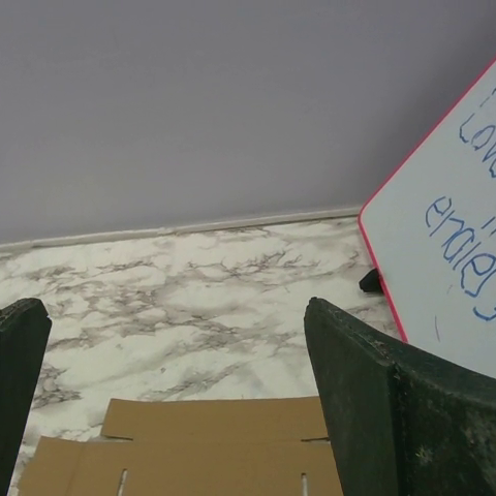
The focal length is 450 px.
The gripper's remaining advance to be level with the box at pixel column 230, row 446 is 5.5 cm.
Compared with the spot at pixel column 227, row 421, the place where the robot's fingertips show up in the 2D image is higher.
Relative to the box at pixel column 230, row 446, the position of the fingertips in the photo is higher.
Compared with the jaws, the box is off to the right.
